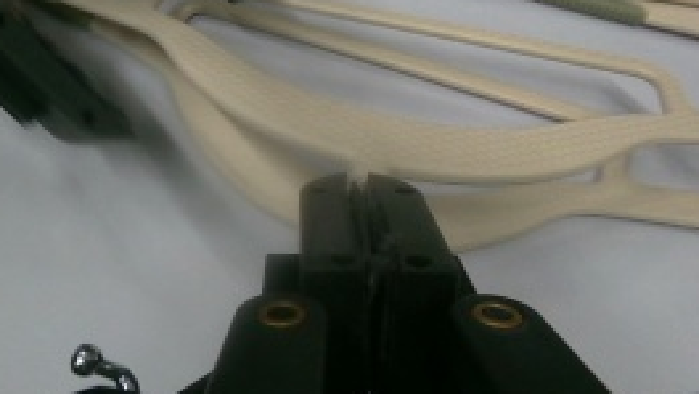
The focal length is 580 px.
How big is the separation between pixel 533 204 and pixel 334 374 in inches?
4.17

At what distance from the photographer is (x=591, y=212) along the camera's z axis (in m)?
0.17

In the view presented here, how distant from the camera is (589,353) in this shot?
0.15 metres

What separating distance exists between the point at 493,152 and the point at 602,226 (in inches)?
2.53

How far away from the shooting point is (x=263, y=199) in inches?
6.27

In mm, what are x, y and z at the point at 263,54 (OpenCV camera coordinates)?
(-29, -48, 193)

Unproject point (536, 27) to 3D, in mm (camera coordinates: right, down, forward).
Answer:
(64, -59, 206)

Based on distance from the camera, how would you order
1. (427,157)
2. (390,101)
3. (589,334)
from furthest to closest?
(390,101) > (589,334) > (427,157)

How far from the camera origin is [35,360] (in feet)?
0.47

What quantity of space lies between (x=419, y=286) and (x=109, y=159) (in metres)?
0.13

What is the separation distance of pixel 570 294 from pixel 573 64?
0.268 ft

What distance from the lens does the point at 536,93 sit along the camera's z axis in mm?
190

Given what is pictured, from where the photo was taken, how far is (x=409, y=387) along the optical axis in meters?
0.08

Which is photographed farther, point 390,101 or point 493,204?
point 390,101

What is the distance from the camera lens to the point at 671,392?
0.493 feet

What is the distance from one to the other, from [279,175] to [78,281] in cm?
6.3

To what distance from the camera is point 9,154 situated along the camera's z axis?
169mm

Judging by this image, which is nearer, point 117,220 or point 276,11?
point 117,220

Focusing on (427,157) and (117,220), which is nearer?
(427,157)

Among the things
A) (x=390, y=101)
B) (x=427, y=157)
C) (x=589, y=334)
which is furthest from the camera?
(x=390, y=101)

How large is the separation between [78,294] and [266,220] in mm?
55

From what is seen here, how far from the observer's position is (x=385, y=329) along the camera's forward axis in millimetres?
79

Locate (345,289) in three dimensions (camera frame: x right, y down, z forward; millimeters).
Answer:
(-1, 13, 78)
